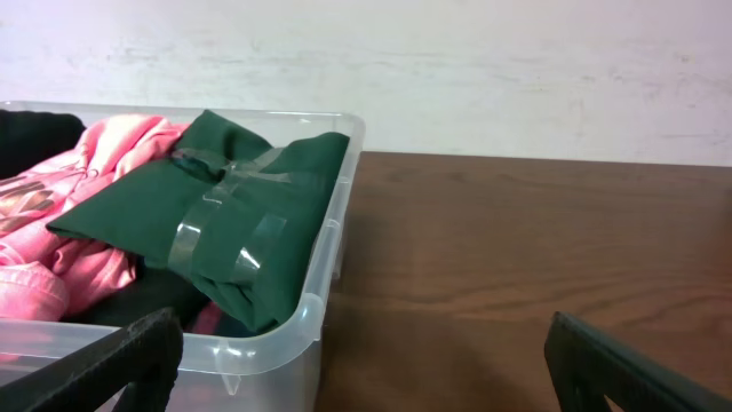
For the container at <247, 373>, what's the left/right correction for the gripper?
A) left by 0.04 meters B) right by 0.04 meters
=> A
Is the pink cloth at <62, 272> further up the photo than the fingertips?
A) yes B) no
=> A
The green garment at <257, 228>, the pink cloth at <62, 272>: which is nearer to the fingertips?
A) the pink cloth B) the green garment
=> B
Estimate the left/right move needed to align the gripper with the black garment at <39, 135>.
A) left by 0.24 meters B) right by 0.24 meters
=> A
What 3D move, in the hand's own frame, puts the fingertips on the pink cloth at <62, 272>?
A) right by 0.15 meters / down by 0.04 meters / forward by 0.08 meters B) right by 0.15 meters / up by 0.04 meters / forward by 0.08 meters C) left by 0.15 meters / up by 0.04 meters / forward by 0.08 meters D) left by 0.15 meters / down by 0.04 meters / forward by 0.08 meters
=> D
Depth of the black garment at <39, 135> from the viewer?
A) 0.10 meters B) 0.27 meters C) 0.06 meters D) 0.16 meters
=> B
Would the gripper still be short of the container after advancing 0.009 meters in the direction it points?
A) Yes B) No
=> A
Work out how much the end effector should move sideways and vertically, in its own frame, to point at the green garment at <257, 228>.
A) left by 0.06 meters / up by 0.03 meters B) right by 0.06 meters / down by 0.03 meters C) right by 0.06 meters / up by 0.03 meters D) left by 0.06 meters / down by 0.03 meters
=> D
